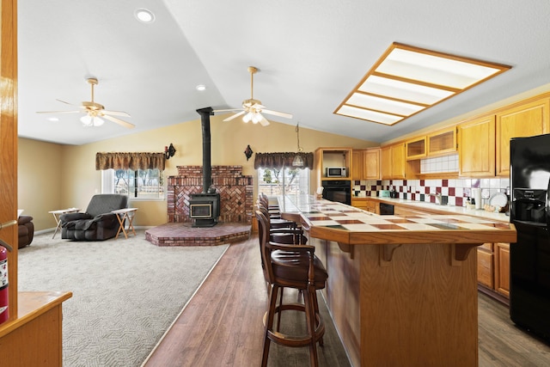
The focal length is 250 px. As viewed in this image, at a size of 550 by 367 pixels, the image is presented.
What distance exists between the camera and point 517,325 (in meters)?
2.03

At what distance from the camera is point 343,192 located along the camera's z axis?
556 cm

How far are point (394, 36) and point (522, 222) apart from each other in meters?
1.88

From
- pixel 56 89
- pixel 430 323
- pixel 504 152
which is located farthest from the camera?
pixel 56 89

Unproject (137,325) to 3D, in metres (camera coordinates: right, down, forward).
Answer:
(-1.20, 1.24, 2.14)

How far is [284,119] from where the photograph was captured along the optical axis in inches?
238

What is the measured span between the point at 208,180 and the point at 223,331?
14.0ft

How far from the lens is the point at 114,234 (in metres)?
5.45

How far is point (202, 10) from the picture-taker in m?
2.46

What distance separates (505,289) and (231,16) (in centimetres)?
375

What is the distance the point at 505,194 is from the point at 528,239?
49.6 inches

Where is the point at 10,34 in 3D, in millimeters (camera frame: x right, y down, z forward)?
(-904, -509, 838)

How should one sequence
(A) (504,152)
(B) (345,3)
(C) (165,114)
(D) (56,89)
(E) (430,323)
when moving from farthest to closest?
1. (C) (165,114)
2. (D) (56,89)
3. (A) (504,152)
4. (B) (345,3)
5. (E) (430,323)

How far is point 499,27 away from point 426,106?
1633 millimetres

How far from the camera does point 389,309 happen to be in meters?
1.44

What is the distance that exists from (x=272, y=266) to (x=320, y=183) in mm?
4227

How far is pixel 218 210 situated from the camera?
19.9 ft

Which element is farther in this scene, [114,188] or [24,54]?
[114,188]

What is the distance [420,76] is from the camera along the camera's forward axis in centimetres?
275

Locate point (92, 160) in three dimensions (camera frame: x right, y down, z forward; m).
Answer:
(-4.84, -0.62, 6.50)

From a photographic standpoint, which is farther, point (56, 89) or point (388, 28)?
point (56, 89)

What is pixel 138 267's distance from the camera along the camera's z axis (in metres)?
3.59

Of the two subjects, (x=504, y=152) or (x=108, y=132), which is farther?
(x=108, y=132)
